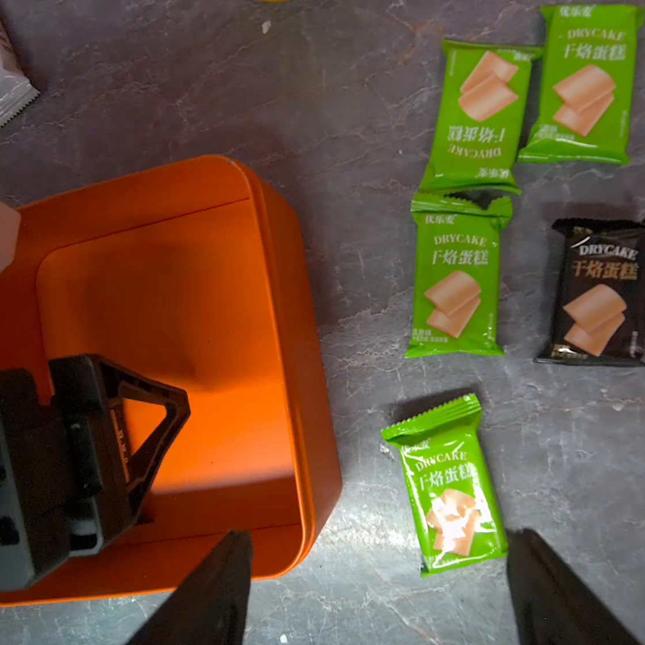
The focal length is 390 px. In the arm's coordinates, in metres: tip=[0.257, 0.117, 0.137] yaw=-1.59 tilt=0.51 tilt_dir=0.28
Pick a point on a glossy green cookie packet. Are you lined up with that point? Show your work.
Glossy green cookie packet: pixel (486, 84)
Spot straight below the gripper: (411, 444)
Gap right in the picture ≈ 0.039 m
Gap up in the picture ≈ 0.176 m
Picture right, in the arm's axes = (cos(yaw), sin(yaw)) = (cos(-1.59), sin(-1.59)) = (-0.019, -1.000)
Picture up, in the arm's axes = (-sin(yaw), cos(yaw)) = (1.000, -0.019)
Move = gap right * picture right + gap up * picture up = 0.039 * (-0.019, -1.000) + 0.176 * (1.000, -0.019) = (0.175, -0.042) m
Goal = tip + move = (0.257, 0.117) + (0.175, -0.042) = (0.432, 0.075) m
Distance to move = sqrt(0.175^2 + (-0.042)^2) = 0.180 m
Lined up (within 0.02 m)? 0.180 >= 0.02, so no
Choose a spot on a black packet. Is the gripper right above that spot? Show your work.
Black packet: pixel (608, 247)
Spot straight below the gripper: (411, 444)
Gap right in the picture ≈ 0.096 m
Gap up in the picture ≈ 0.094 m
Picture right, in the arm's axes = (cos(yaw), sin(yaw)) = (cos(-1.59), sin(-1.59)) = (-0.019, -1.000)
Picture up, in the arm's axes = (-sin(yaw), cos(yaw)) = (1.000, -0.019)
Move = gap right * picture right + gap up * picture up = 0.096 * (-0.019, -1.000) + 0.094 * (1.000, -0.019) = (0.092, -0.098) m
Goal = tip + move = (0.257, 0.117) + (0.092, -0.098) = (0.349, 0.019) m
Distance to move = sqrt(0.092^2 + (-0.098)^2) = 0.134 m
Lined up (within 0.02 m)? 0.134 >= 0.02, so no
